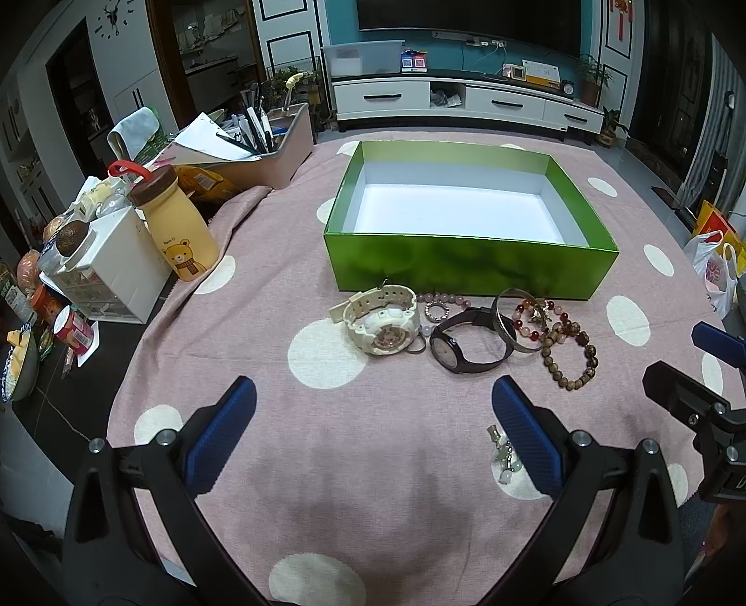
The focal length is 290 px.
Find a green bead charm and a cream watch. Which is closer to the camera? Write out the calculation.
Green bead charm: at (503, 455), depth: about 17.5 cm
Cream watch: at (383, 322), depth: about 21.2 cm
Compare the depths: 17.5 < 21.2
Answer: green bead charm
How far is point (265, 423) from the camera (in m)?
0.205
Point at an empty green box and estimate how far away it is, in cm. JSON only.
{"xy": [471, 268], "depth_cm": 23.9}
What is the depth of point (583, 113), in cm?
137.4
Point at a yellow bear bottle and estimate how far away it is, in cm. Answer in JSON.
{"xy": [174, 224], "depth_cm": 26.2}
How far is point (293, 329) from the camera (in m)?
0.261
